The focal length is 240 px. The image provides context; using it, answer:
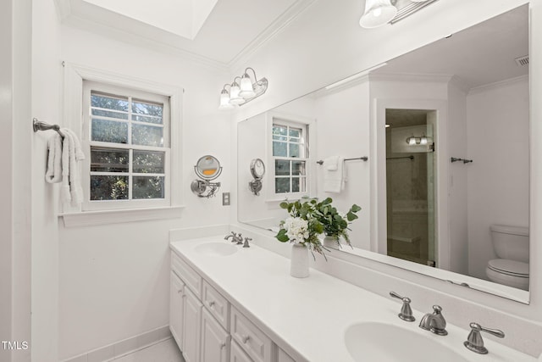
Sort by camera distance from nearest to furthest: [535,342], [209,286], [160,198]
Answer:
1. [535,342]
2. [209,286]
3. [160,198]

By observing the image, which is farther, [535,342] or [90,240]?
[90,240]

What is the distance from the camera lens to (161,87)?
2.01 metres

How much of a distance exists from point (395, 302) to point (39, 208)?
171 centimetres

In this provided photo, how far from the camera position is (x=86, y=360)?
174 cm

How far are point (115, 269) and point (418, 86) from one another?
2.32 meters

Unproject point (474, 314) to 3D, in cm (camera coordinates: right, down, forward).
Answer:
(72, 47, 84)

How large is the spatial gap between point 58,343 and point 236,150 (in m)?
1.94

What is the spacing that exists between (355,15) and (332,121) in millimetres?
552

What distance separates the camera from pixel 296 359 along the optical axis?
76cm

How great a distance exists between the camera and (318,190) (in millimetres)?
1469

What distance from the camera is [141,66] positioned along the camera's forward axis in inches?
76.4

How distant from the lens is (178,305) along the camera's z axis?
5.98 ft

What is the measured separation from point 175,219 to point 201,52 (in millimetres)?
1498

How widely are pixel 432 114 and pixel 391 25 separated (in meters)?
0.46

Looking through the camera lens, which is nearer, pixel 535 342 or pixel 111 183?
pixel 535 342

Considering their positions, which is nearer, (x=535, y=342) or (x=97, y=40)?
(x=535, y=342)

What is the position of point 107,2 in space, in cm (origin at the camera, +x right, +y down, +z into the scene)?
(-111, -121, 161)

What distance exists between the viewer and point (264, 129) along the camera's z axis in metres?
1.95

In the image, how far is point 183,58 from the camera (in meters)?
2.12

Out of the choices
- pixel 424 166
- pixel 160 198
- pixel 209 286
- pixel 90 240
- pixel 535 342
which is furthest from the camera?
pixel 160 198

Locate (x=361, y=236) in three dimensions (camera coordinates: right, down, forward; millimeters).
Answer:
(475, 290, 1250)

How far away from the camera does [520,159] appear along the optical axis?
0.79 m
